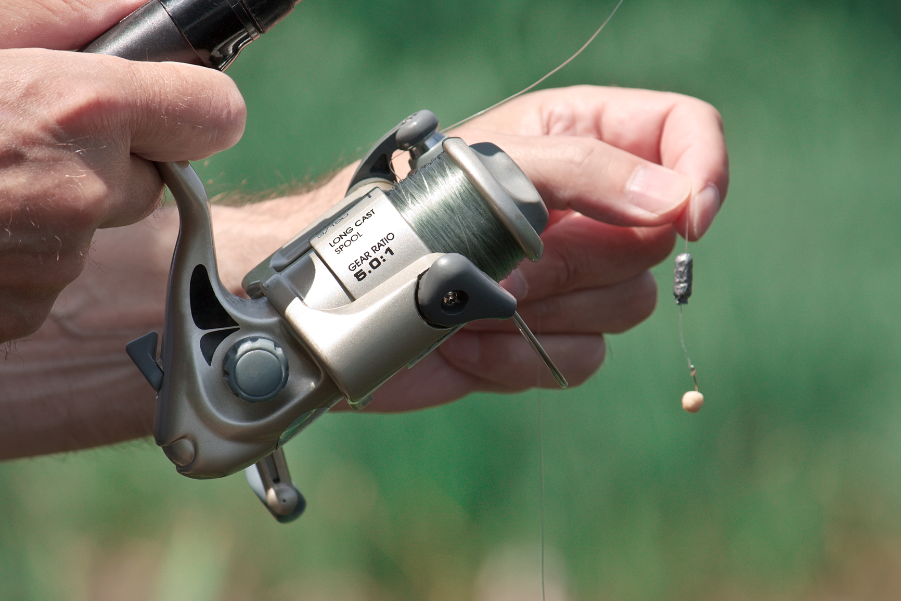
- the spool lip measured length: 4.5 cm
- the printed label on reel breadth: 2.7 cm
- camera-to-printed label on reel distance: 25.8 cm
